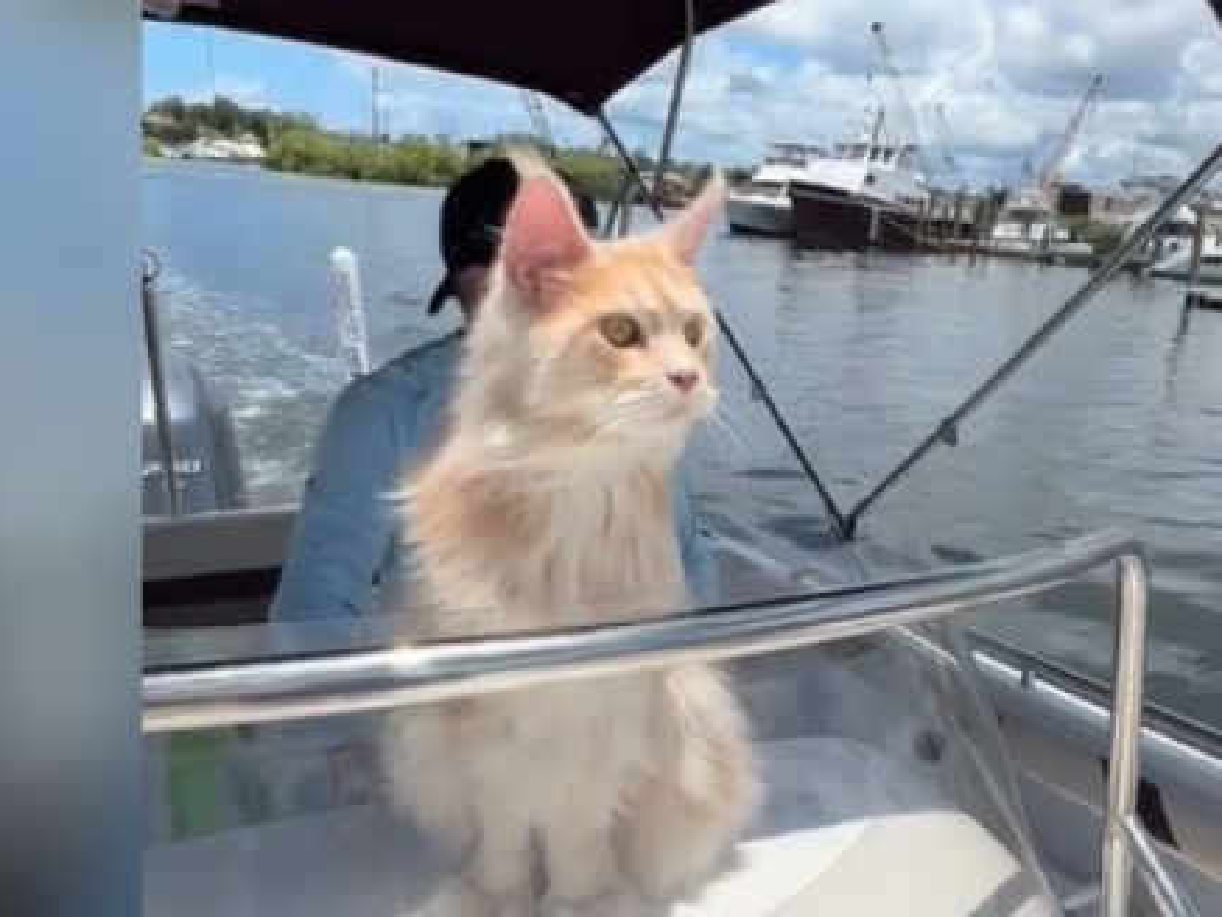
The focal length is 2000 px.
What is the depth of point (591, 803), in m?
2.607
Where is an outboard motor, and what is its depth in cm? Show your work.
Pixel: (183, 429)
Edge pixels: (146, 253), (202, 510)
Apparent span = √((202 − 146)² + (510 − 253)²) = 263 px
Actual span ≈ 62.7 cm
Distance = focal length × actual span / apparent span = 2000 × 62.7 / 263 = 476.8 cm
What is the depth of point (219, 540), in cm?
402.4
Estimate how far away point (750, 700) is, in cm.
267.6
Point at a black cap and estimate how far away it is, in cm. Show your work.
Pixel: (485, 219)
Edge pixels: (426, 306), (569, 180)
Apparent span = √((569 − 426)² + (306 − 180)²) = 191 px
Actual span ≈ 29.5 cm
Distance = focal length × actual span / apparent span = 2000 × 29.5 / 191 = 308.9 cm
